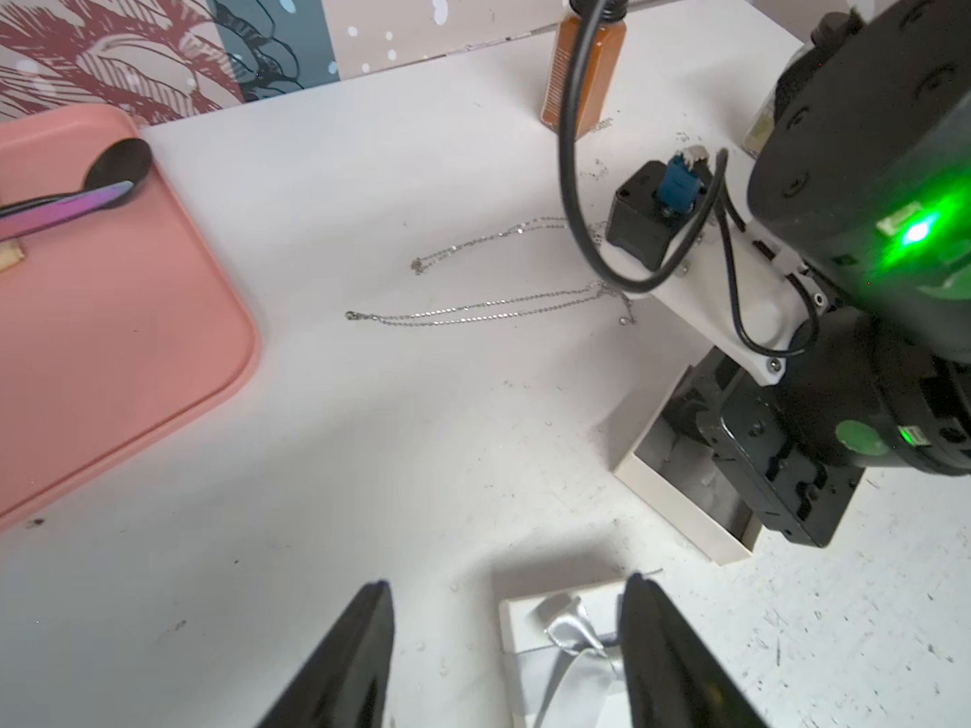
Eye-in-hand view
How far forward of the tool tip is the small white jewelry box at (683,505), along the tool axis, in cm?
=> About 11.8 centimetres
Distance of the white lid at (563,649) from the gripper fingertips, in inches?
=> About 4.5 inches
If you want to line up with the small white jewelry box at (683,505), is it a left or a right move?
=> Right
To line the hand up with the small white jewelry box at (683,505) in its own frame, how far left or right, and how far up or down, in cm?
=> Right by 9.4 centimetres and down by 9.6 centimetres
